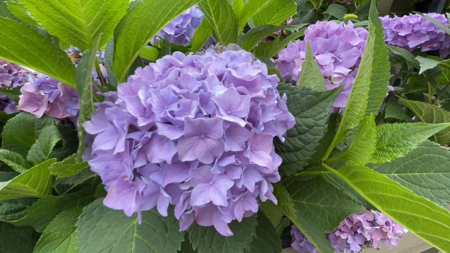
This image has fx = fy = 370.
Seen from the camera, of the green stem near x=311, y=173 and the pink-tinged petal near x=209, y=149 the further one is the green stem.
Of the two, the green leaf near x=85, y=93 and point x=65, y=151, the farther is point x=65, y=151.
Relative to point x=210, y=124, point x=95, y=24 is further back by 2.1 inches.
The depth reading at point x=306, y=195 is 16.1 inches.
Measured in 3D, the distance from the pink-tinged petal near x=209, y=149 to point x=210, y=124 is 0.8 inches.
